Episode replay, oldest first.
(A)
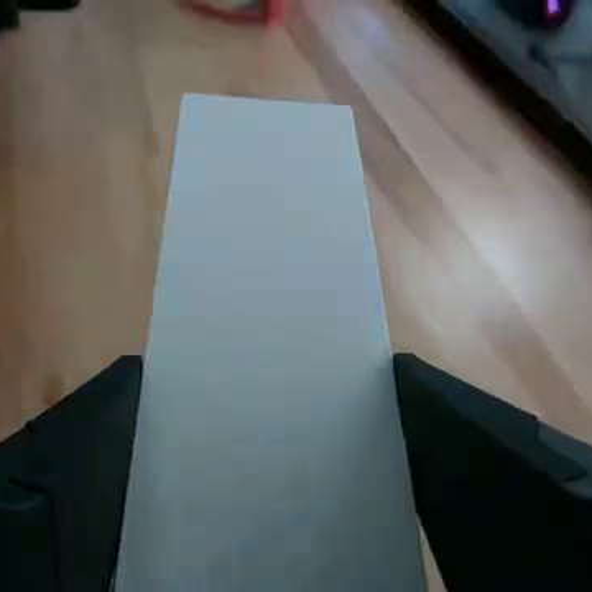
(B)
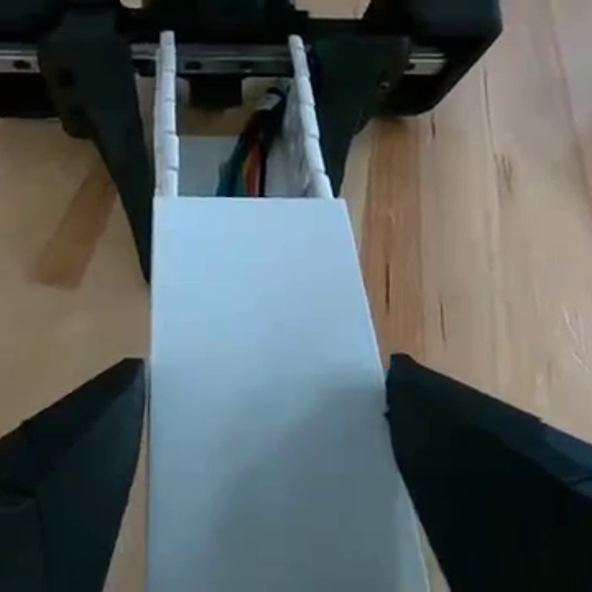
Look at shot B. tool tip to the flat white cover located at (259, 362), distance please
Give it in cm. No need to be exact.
1
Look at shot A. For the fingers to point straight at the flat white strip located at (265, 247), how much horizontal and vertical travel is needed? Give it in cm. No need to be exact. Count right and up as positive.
[0, 3]
